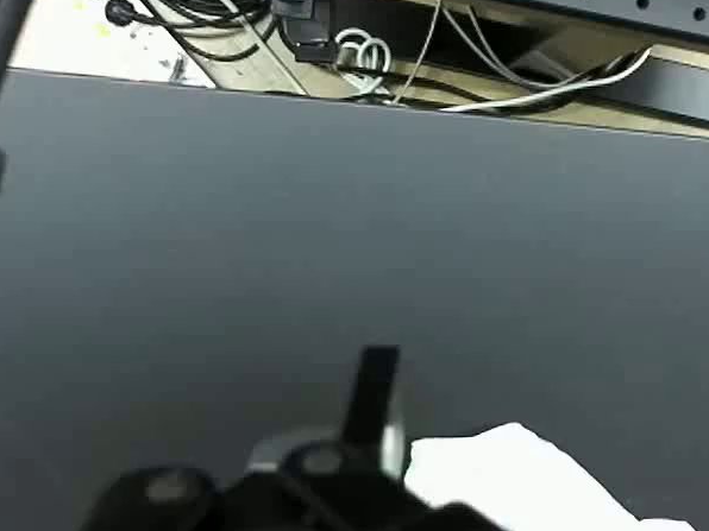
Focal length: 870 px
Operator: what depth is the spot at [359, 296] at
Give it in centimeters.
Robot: 45.2 cm.
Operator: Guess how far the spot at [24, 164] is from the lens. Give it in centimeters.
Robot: 44.8 cm.
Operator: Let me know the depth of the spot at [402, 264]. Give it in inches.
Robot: 17.7 in.
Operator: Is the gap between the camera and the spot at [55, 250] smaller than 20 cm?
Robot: No.
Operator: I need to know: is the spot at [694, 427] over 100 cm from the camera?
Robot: No.
